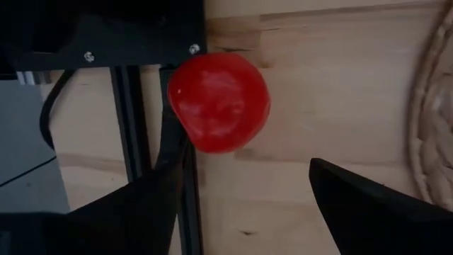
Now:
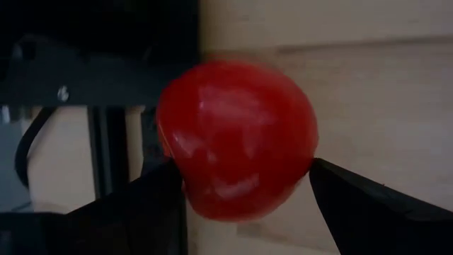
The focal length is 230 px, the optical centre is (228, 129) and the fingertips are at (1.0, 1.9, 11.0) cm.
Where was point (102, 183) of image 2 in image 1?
[128, 131]
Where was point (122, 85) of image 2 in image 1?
[143, 47]
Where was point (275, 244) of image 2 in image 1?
[263, 163]
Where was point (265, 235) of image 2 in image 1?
[255, 157]
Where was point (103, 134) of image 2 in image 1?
[125, 89]
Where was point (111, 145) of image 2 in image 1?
[132, 98]
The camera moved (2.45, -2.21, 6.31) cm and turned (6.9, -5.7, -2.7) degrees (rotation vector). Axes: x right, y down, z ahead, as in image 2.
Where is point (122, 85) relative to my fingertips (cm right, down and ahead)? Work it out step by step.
Match in image 1: (143, 47)
Lens distortion: small
With the camera's turn undone = (143, 47) rotated by (-6.9, 5.7, 2.7) degrees = (174, 76)
Shift in x = 174 - 122 = 52 px
Pixels from centre = 174 - 228 = -54 px
Depth = (focal length * move right - pixels from centre * move ahead) / shift = (230 * 2.45 - (-54) * 6.31) / 52 = (563.5 - (-340.74)) / 52 = 904.24 / 52 = 17.4 cm
Right of the camera = (x - centre x) * depth / focal length = (122 - 228) * 17.4 / 230 = -8.0 cm
Down from the camera = (y - centre y) * depth / focal length = (85 - 129) * 17.4 / 230 = -3.3 cm
Offset = (right, down, depth) - fingertips = (-8.0, -3.3, 17.4) - (1.0, 1.9, 11.0) = (-9.0, -5.2, 6.4) cm
Between the fingers? no
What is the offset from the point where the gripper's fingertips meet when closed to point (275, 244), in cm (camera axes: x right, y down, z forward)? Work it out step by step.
Match in image 1: (263, 163)
Lens distortion: small
With the camera's turn undone = (263, 163) rotated by (-6.9, 5.7, 2.7) degrees = (286, 195)
Shift in y = 195 - 244 = -49 px
Pixels from centre = 195 - 129 = 66 px
Depth = (focal length * move down - pixels from centre * move ahead) / shift = (230 * (-2.21) - 66 * 6.31) / (-49) = (-508.3 - 416.46) / (-49) = -924.76 / (-49) = 18.9 cm
Right of the camera = (x - centre x) * depth / focal length = (275 - 228) * 18.9 / 230 = 3.9 cm
Down from the camera = (y - centre y) * depth / focal length = (244 - 129) * 18.9 / 230 = 9.4 cm
Offset = (right, down, depth) - fingertips = (3.9, 9.4, 18.9) - (1.0, 1.9, 11.0) = (2.9, 7.5, 7.9) cm
Between the fingers? no
